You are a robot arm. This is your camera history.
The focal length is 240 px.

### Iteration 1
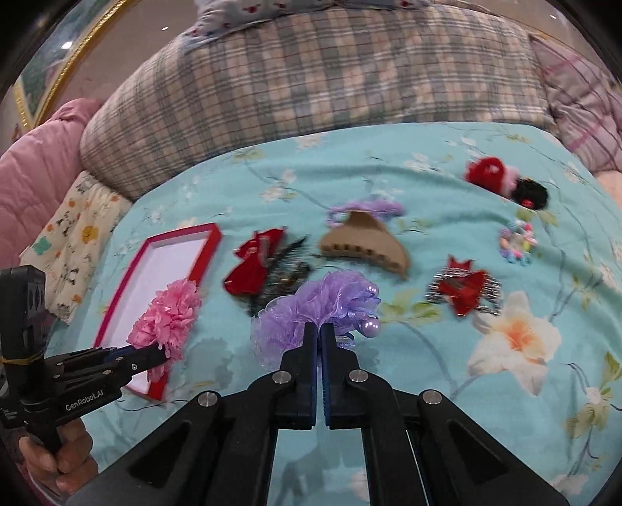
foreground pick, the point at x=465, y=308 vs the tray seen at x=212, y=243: The point at x=465, y=308.
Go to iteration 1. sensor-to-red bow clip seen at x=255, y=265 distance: 28.8 cm.
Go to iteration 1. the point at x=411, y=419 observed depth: 6.1 cm.

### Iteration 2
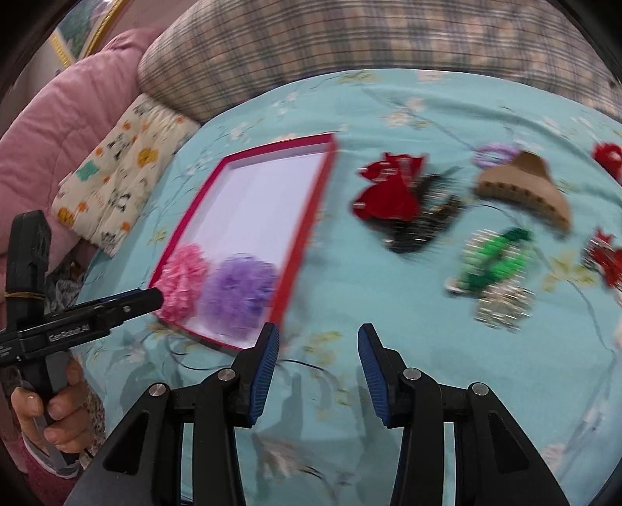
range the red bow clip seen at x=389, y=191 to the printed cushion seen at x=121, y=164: 62.5 cm.
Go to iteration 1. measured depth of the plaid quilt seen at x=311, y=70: 36.1 cm.
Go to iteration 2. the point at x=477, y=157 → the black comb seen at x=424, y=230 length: 12.2 cm.
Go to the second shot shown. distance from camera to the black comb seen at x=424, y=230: 20.8 cm.
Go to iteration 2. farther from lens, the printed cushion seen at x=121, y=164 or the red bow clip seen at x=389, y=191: The printed cushion.
